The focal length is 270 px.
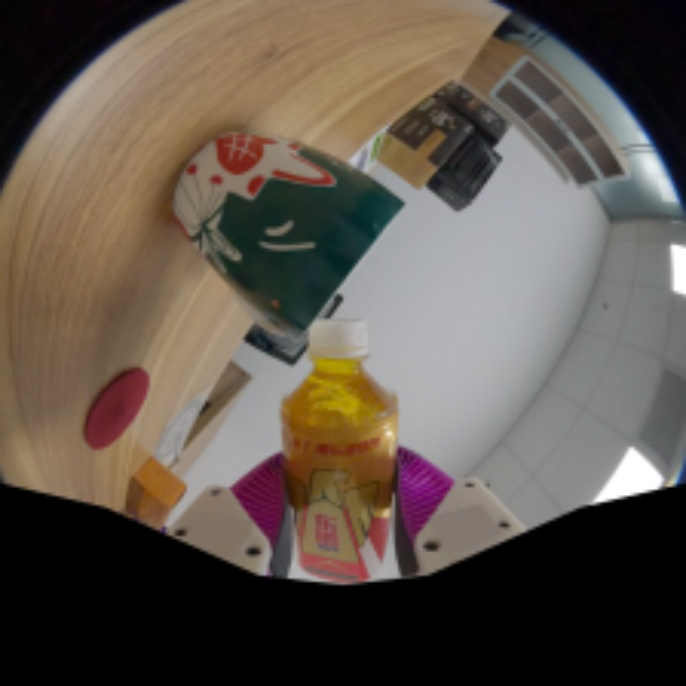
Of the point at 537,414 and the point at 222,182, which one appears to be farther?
the point at 537,414

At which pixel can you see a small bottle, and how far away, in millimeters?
(338, 460), 99 millimeters

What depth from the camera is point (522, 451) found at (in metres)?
1.555

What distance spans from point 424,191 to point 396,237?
368 millimetres

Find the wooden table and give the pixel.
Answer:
[108, 215]

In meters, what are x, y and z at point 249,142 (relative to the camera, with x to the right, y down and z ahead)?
(-0.041, -0.085, 0.085)

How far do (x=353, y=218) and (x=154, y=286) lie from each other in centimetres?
13.9

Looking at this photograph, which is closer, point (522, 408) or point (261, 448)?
point (261, 448)

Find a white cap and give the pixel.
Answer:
(341, 338)

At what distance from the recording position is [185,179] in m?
0.089

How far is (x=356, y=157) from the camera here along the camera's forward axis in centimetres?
30.7

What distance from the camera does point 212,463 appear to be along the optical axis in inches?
47.46

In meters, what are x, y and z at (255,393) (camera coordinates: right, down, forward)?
(-0.580, 0.340, 1.660)

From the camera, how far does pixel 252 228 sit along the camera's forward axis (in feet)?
0.278

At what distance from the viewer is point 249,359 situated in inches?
63.36

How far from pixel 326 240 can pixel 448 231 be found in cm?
166.1

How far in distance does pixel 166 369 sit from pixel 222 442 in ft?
4.574

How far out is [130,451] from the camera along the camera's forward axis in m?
0.226

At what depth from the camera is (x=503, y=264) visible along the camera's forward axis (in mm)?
1508

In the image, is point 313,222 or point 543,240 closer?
point 313,222
